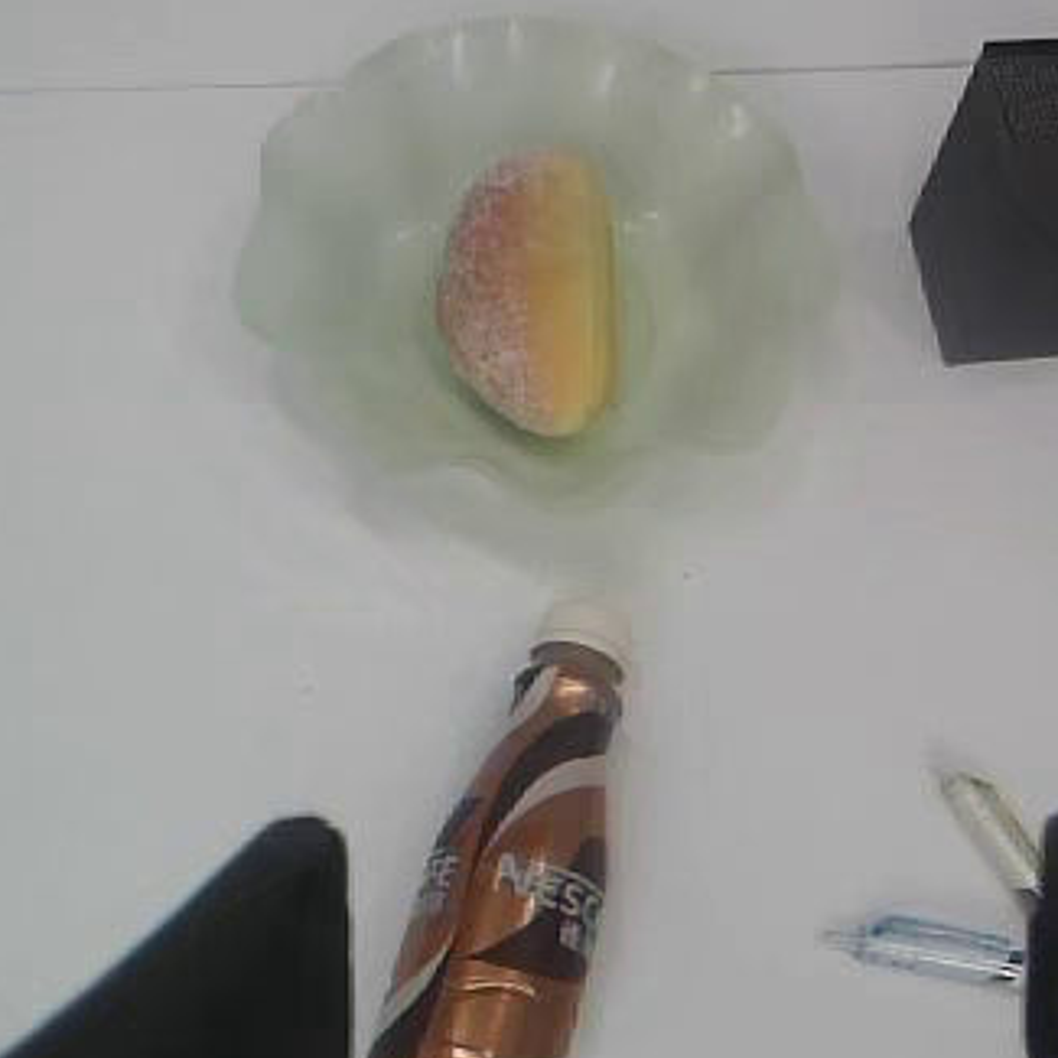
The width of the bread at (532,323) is 6.4 cm.
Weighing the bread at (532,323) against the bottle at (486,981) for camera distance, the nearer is the bottle.
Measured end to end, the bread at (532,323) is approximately 10.5 cm.
